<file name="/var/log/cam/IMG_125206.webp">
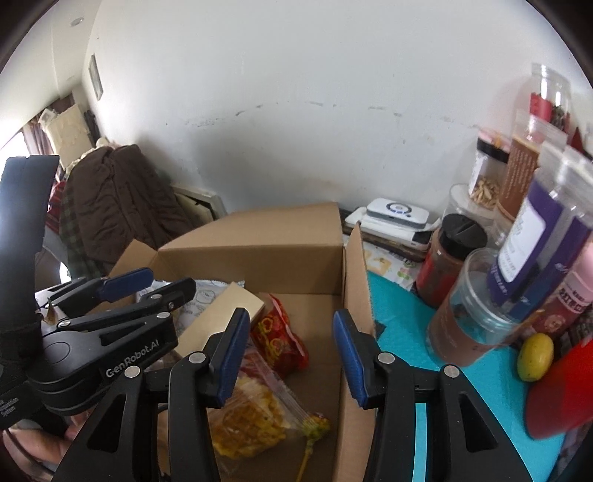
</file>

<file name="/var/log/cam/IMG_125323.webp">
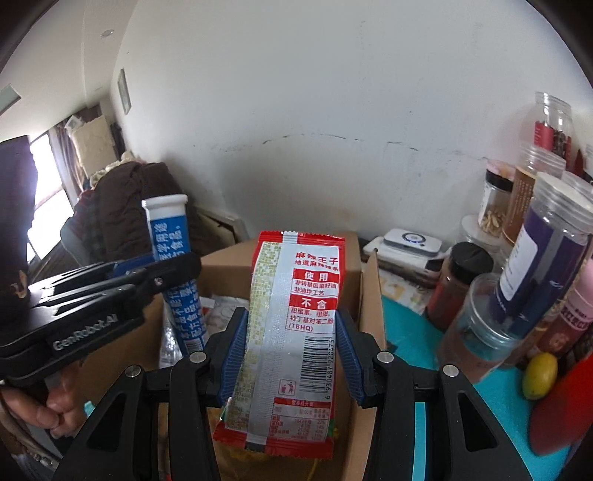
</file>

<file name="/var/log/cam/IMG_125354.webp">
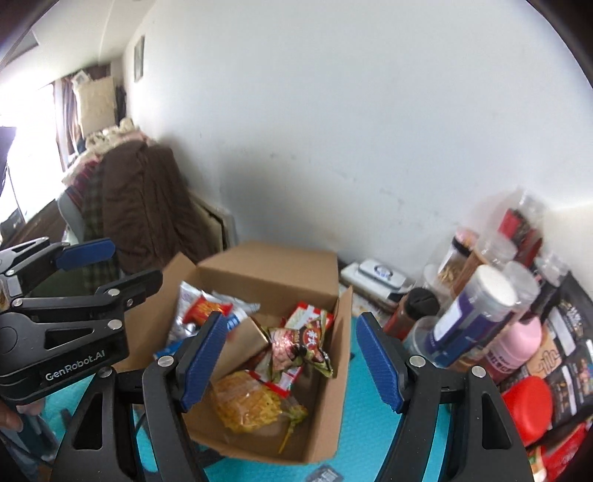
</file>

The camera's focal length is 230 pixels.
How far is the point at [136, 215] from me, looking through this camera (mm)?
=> 602 millimetres.
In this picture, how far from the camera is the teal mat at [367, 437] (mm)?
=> 227 millimetres.
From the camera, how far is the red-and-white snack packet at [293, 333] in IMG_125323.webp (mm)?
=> 110 millimetres.
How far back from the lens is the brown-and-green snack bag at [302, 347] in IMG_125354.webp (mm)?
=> 231 millimetres.
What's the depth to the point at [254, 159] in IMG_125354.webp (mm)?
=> 613 millimetres.
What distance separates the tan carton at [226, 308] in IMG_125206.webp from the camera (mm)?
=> 216 millimetres.
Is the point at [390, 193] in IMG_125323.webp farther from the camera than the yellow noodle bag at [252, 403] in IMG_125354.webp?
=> Yes.
